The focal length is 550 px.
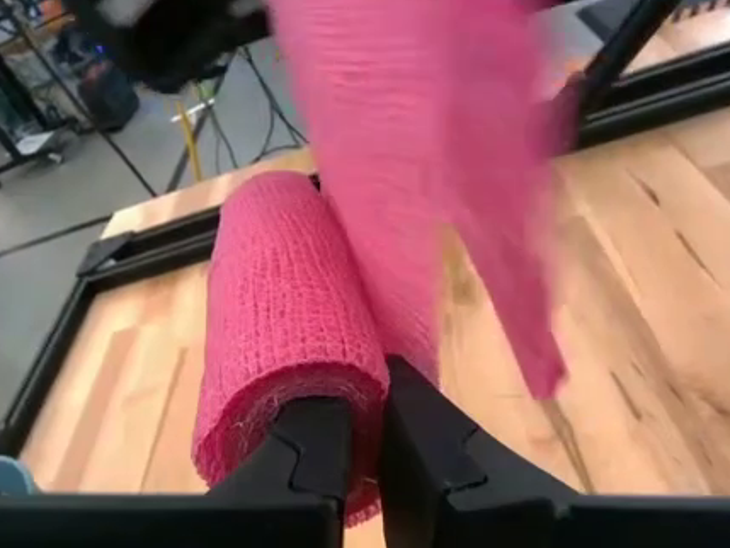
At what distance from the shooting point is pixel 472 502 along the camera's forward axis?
5.7cm

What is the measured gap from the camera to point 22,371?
214.7 cm

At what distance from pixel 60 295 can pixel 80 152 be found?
1.940 metres

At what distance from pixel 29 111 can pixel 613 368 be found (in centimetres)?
465.2

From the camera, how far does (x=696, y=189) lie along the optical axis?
43.2 centimetres

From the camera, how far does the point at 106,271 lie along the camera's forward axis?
59.6 cm

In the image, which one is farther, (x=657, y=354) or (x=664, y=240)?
(x=664, y=240)

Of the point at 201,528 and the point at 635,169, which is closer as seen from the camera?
the point at 201,528

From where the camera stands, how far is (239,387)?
0.272 feet

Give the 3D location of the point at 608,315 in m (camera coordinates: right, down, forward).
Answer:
(0.156, 0.027, 0.371)

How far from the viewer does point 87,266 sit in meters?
0.607

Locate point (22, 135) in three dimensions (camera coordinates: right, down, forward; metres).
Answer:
(-2.643, -1.076, 4.028)

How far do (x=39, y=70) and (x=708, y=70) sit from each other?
4491 mm

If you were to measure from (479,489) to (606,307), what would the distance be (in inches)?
13.77

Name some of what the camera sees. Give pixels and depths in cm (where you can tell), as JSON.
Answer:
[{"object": "roll", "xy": [310, 387], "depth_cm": 8.5}, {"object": "loose strip", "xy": [417, 167]}]

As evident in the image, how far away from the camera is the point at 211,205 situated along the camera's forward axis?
64.7cm

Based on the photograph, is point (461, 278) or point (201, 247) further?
point (201, 247)

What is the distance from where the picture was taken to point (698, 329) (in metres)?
0.345
